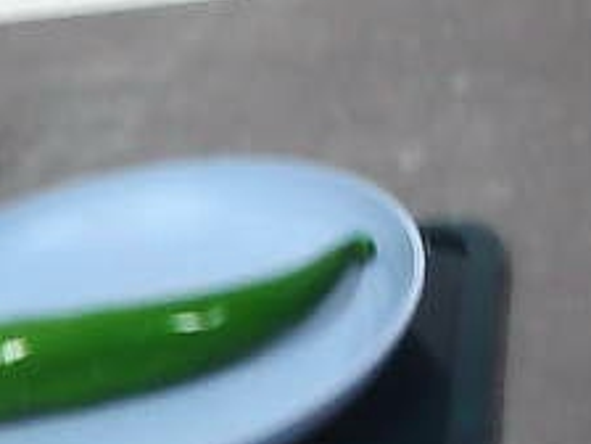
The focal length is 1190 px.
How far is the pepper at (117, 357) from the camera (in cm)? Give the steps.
Real span ≈ 2.7 cm
Opposite edges: (107, 310), (126, 395)
Apparent span = √((126 − 107)² + (395 − 310)²) = 87 px
Distance = focal length × real span / apparent span = 1190 × 2.7 / 87 = 36.9 cm
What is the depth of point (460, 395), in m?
0.354
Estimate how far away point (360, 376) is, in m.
0.330
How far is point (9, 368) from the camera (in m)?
0.360
